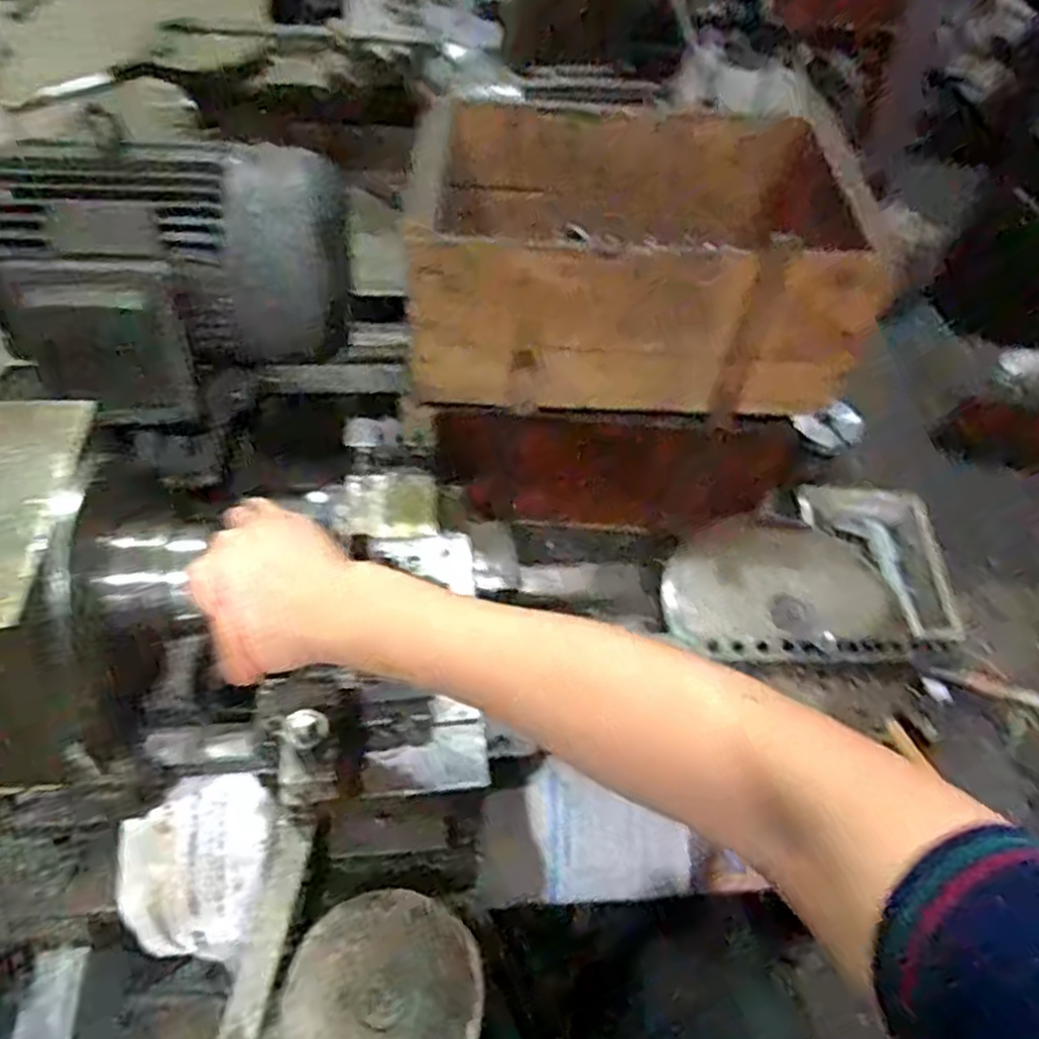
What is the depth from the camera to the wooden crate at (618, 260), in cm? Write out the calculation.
Opposite edges: (404, 251), (893, 278)
Physical span across the view ≈ 42.8 cm
Span in the image = √((893 − 404)² + (278 − 251)²) = 490 px
Focal length ≈ 760 px
Depth = focal length × physical span / span in the image = 760 × 42.8 / 490 = 66.4 cm
